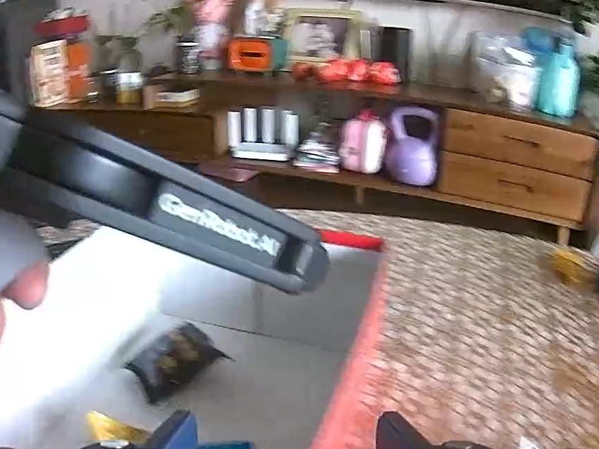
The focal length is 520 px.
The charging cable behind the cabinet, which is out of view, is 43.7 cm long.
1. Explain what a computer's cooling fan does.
It moves air through the computer to carry heat away from its parts.
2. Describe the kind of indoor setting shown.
A homelike living room
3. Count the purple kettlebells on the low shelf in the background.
There is one purple kettlebell.
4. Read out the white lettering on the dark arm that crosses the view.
GenRobot.AI
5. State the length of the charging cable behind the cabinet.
The charging cable is 43.7 cm long.
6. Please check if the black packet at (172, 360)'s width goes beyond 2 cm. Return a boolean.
true
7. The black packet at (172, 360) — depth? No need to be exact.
about 37 cm
